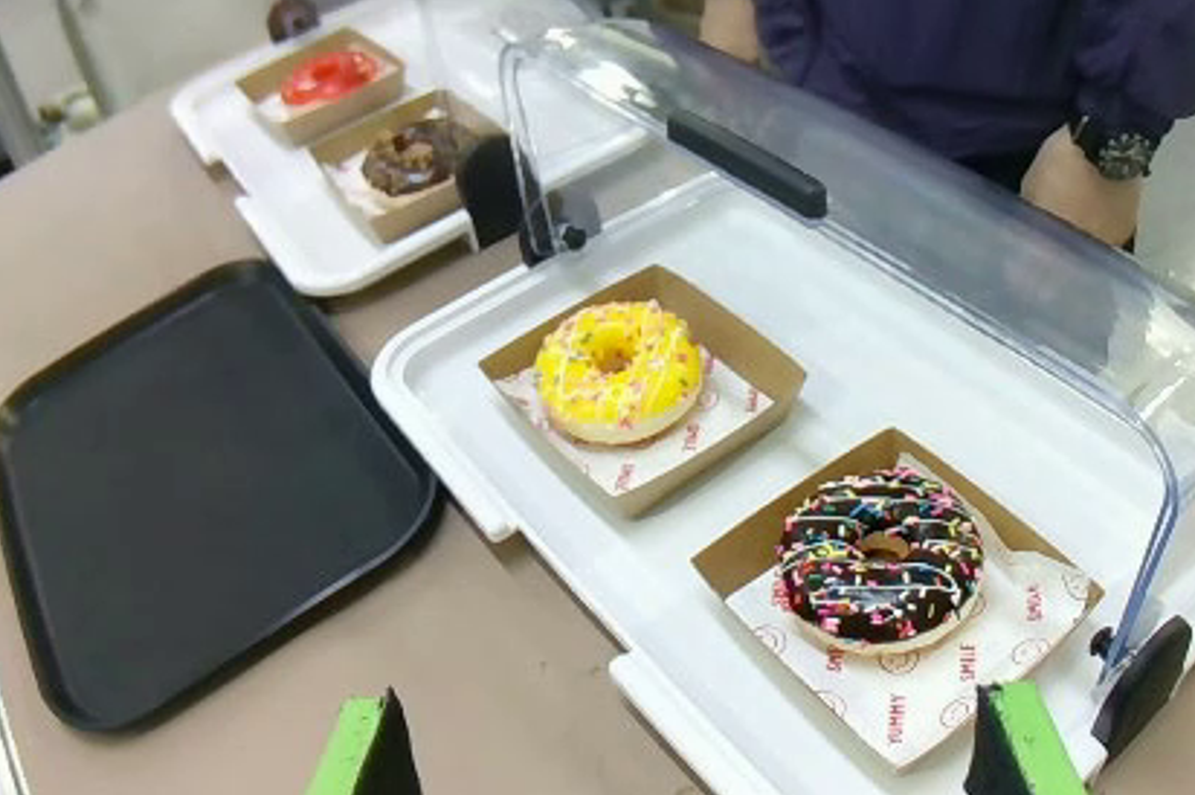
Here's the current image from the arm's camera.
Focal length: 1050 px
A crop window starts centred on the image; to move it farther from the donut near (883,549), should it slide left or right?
Left.

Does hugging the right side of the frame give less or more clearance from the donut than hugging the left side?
Less.

